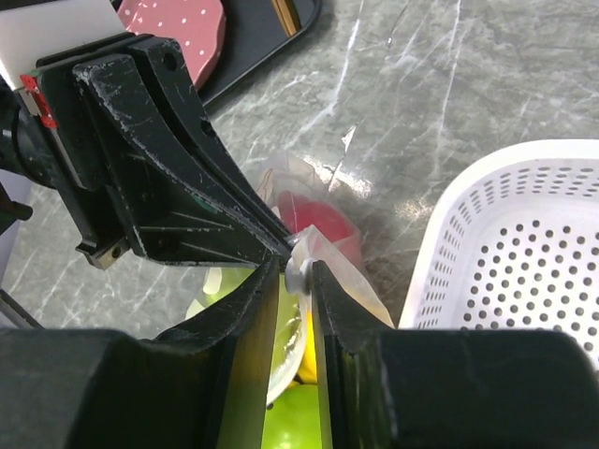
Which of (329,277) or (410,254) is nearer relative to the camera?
(329,277)

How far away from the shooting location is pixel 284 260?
178 mm

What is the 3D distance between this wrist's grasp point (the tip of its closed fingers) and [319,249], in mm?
33

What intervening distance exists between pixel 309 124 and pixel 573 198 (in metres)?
0.248

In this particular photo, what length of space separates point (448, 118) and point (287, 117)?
168 millimetres

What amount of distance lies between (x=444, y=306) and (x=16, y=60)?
1.023ft

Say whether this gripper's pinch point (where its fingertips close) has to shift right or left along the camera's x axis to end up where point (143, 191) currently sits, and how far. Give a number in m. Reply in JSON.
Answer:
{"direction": "left", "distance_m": 0.072}

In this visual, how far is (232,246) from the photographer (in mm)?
185

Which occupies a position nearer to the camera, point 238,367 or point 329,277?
point 238,367

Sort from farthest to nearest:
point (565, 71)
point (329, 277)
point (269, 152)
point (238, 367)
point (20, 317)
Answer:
point (20, 317), point (269, 152), point (565, 71), point (329, 277), point (238, 367)

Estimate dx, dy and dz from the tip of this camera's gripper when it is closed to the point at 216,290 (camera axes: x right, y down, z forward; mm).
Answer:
(-46, 20, 62)

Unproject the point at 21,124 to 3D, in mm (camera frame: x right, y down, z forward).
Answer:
(-134, -46, 172)

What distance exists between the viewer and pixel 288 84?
410 mm

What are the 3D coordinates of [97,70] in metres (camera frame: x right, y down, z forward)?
(-0.076, -0.055, 0.132)

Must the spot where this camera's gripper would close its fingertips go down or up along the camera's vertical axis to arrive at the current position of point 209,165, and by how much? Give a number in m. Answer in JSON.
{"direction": "up", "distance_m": 0.045}

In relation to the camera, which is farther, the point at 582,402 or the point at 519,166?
the point at 519,166

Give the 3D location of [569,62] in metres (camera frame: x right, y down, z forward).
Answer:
(0.216, -0.132, 0.298)

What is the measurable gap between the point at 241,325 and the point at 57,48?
142 millimetres

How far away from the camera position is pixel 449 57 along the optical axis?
339 mm

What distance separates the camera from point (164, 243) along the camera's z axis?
196 millimetres

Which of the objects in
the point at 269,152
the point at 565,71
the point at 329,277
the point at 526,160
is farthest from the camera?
the point at 269,152

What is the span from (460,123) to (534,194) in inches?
3.50

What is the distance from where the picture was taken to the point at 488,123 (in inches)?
12.65

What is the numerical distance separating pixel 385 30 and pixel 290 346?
0.328m

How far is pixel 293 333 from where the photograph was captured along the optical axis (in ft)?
0.589

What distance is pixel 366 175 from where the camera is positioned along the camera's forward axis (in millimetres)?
365

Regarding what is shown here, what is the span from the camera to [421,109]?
34.6 centimetres
